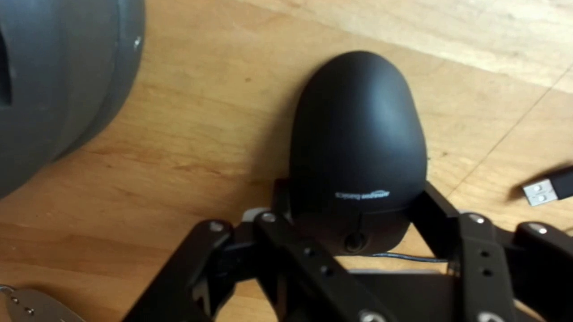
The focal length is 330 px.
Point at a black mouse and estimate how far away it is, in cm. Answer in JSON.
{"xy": [359, 155], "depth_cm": 12.5}
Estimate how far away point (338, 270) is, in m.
0.087
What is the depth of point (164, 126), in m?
0.154
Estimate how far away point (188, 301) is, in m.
0.082
